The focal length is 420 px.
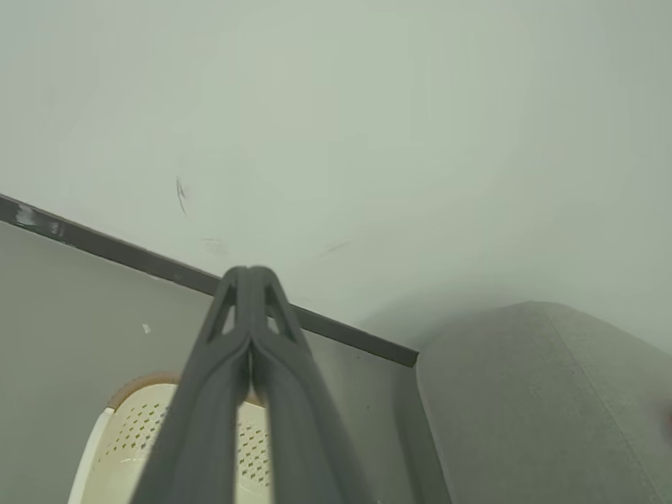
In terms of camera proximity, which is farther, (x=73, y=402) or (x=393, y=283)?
(x=393, y=283)

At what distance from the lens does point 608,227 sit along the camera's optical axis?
26.84 inches

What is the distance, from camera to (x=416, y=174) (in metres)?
0.581

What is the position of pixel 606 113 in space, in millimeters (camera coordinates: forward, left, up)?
(551, -321, 167)

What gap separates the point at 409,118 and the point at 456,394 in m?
0.375

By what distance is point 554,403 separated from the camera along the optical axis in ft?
1.761

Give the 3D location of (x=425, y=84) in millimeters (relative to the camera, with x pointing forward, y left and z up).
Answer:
(497, -102, 192)

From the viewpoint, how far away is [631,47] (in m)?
0.499

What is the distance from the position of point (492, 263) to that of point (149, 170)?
531 mm

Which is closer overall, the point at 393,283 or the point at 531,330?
the point at 531,330

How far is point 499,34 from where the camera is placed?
469 millimetres

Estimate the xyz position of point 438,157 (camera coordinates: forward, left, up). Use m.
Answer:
(0.567, -0.130, 0.122)

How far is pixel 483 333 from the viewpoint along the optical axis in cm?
64.5

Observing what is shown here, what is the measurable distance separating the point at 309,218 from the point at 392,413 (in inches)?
15.25

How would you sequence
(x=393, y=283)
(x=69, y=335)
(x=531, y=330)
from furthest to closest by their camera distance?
(x=393, y=283) → (x=531, y=330) → (x=69, y=335)

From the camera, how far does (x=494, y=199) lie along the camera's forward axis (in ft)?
2.047

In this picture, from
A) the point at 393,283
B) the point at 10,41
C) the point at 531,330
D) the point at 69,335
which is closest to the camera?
the point at 10,41

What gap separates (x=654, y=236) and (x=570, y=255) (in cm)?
11.8

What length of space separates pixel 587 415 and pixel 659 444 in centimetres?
6.5

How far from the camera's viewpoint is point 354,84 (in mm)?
485

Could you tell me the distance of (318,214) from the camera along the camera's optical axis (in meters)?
0.609

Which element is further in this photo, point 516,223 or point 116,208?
point 516,223

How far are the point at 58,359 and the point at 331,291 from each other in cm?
41.8
